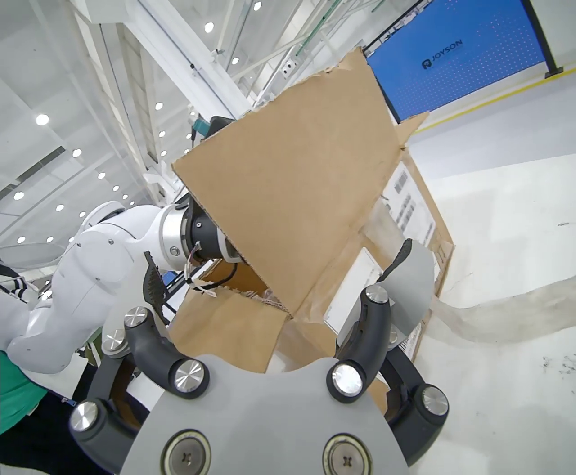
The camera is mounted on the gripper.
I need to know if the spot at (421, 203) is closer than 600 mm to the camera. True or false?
True
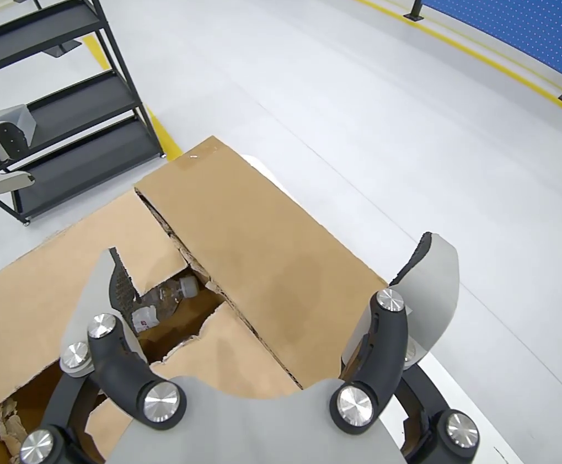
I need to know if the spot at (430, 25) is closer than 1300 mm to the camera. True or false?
False
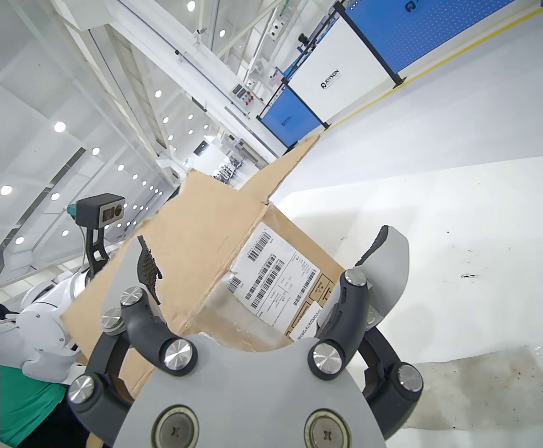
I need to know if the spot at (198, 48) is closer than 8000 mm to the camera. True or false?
True
